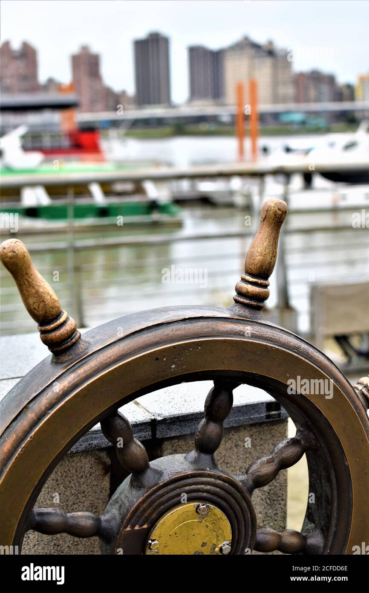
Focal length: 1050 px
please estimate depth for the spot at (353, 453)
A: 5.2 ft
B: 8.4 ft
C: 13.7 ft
A
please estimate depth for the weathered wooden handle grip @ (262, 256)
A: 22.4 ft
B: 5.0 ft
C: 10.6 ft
B
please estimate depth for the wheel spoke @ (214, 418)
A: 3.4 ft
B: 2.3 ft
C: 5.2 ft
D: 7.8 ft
C
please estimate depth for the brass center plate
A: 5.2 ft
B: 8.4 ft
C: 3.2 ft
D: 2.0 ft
A
